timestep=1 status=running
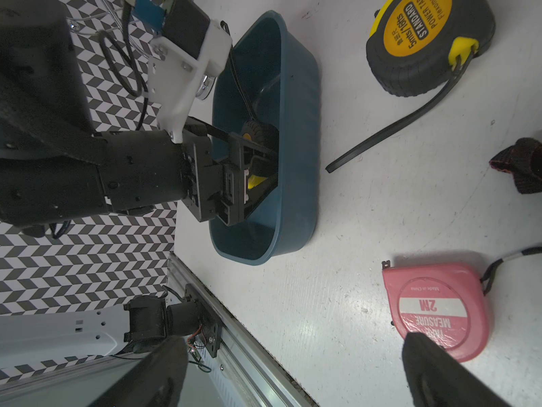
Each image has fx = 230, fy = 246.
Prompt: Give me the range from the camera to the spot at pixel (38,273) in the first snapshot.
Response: It's roughly 21.6 inches from the lens.

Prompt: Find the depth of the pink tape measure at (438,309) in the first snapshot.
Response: Looks like 5.6 inches.

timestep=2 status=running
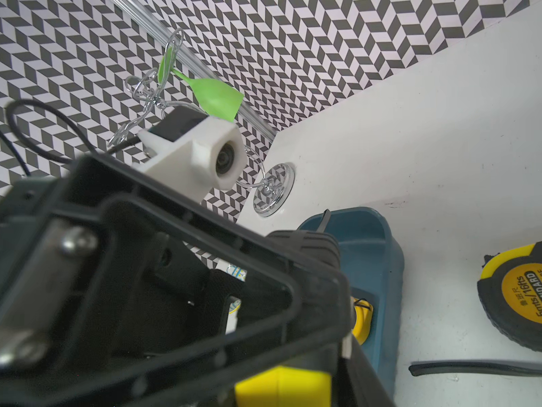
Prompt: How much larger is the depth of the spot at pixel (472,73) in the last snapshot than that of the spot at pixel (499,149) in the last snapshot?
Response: Approximately 3.0 inches.

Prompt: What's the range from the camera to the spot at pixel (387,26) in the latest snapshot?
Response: It's about 16.0 inches away.

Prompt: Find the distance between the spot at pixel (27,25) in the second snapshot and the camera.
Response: Roughly 19.4 inches from the viewpoint.

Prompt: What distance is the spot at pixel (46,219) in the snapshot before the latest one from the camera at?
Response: About 6.1 inches from the camera.

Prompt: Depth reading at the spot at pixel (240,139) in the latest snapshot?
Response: Looks like 5.4 inches.

